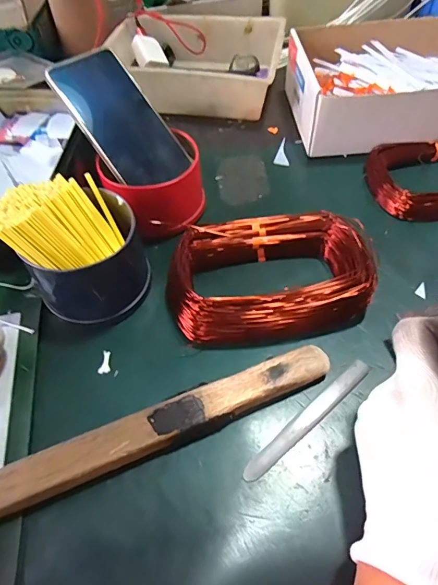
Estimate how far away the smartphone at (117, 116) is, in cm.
41.3
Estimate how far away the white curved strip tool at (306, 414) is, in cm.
31.4
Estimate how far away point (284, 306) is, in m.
0.36
